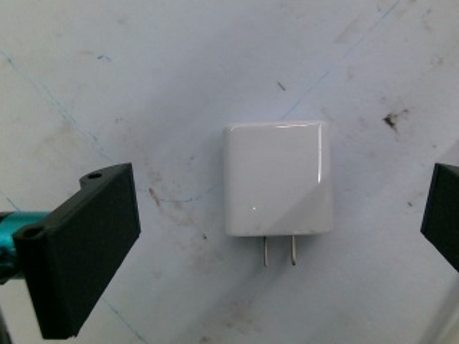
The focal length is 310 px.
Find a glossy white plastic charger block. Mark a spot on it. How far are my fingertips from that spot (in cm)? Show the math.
Where the fingertips would meet: at (280, 177), depth ≈ 11.2 cm
Glossy white plastic charger block: at (278, 181), depth ≈ 13.1 cm
Forward = object depth − fingertip depth = 13.1 − 11.2 = 1.9 cm
Right of the fingertips ≈ 0.1 cm
Down from the fingertips ≈ 0.2 cm
Total distance = √(forward² + right² + down²) = √(1.9² + 0.1² + 0.2²) = 1.9 cm
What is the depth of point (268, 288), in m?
0.156
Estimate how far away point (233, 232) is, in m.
0.132
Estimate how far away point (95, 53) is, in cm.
16.4
